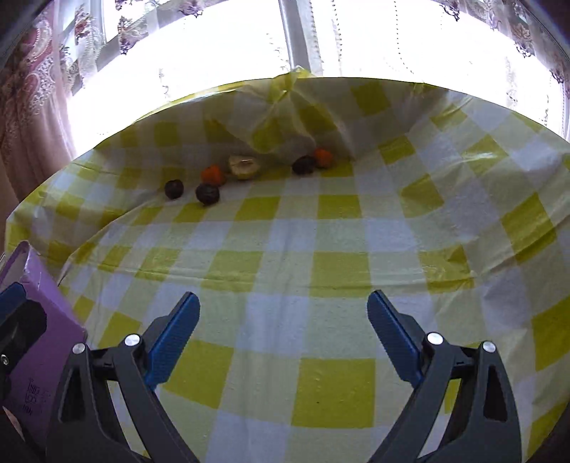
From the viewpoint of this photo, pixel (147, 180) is 0.42 m away.
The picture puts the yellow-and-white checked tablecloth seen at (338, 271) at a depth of 0.21 m.
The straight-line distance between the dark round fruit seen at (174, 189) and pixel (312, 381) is 0.39 m.
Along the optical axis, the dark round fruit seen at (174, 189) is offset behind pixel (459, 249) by 0.20 m.
